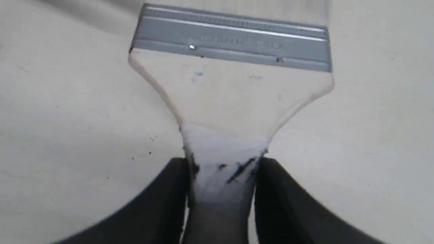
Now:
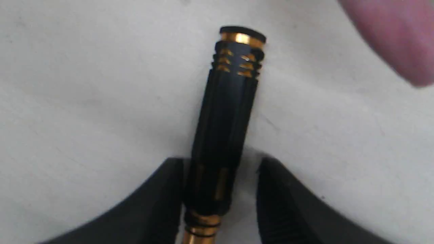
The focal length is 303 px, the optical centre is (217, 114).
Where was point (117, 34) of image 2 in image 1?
out of view
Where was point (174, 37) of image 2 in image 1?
out of view
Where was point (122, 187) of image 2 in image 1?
out of view
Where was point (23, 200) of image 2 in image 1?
out of view
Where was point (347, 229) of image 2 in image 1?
on the gripper
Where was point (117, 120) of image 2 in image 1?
out of view
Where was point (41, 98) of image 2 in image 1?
out of view
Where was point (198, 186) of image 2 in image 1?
moved
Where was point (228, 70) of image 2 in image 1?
out of view
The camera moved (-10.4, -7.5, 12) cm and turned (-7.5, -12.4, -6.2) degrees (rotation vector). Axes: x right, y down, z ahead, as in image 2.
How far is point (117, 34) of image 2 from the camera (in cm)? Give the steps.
In image 1: out of view, so can't triangulate
Depth by eye ~ 11.9 cm
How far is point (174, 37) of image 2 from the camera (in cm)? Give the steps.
In image 1: out of view, so can't triangulate
Depth by eye ~ 11.8 cm
